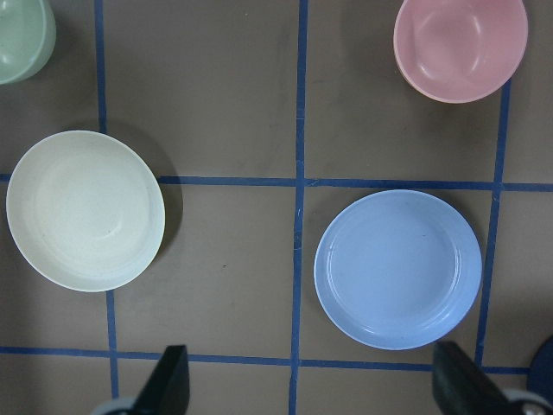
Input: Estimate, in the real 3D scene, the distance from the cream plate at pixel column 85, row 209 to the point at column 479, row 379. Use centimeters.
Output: Looks like 49.6 centimeters.
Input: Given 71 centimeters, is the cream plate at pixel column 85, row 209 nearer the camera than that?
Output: Yes
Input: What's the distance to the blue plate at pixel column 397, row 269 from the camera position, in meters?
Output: It's about 0.505 meters away.
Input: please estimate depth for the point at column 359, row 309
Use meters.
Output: Around 0.512 meters.
